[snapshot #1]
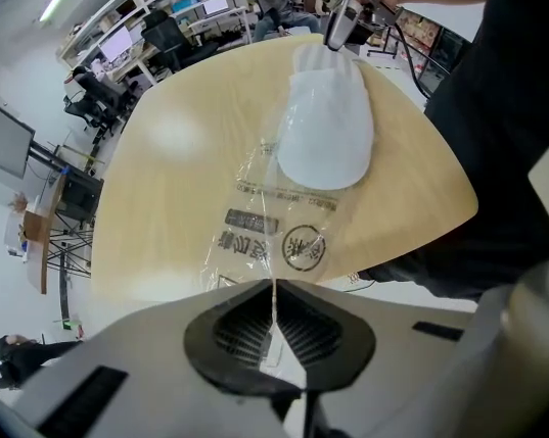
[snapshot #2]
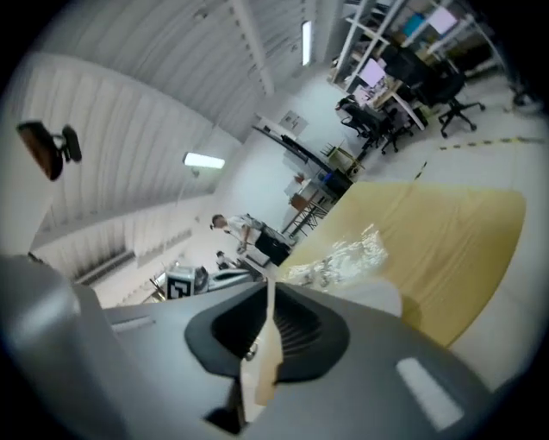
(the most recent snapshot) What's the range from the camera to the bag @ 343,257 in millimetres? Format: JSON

{"value_mm": 322}

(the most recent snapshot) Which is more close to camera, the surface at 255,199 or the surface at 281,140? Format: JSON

{"value": "surface at 281,140"}

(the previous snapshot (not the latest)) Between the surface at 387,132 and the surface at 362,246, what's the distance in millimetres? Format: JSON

{"value_mm": 152}

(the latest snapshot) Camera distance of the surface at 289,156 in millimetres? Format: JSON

{"value_mm": 2559}

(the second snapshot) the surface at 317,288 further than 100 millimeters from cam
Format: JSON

{"value": true}

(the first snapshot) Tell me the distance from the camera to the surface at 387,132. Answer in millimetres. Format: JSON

{"value_mm": 157}

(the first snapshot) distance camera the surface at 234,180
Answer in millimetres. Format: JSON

{"value_mm": 168}

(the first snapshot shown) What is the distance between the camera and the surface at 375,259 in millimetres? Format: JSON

{"value_mm": 136}

